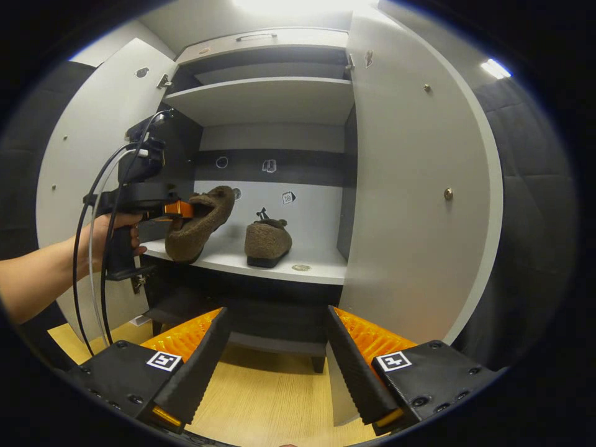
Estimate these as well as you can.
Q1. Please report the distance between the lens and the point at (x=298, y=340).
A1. About 35.9 centimeters.

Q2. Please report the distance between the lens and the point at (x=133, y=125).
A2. About 26.1 centimeters.

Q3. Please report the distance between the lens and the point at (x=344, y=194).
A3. About 55.9 centimeters.

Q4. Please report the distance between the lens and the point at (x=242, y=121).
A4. About 56.1 centimeters.

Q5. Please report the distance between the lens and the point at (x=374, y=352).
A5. About 7.7 centimeters.

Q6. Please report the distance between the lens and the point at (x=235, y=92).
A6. About 36.7 centimeters.

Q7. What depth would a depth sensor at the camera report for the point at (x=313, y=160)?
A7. About 58.7 centimeters.

